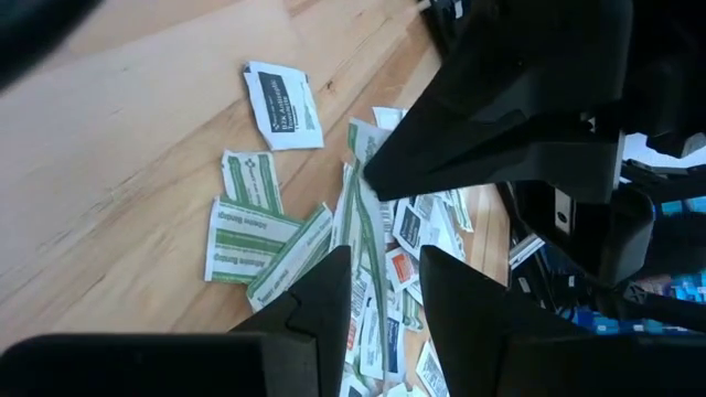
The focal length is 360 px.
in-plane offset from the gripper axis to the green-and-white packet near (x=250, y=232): left: 63 mm; down: 21 mm
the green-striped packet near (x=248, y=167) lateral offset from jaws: left: 67 mm
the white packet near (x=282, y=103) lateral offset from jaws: left: 55 mm
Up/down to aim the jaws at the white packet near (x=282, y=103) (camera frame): up
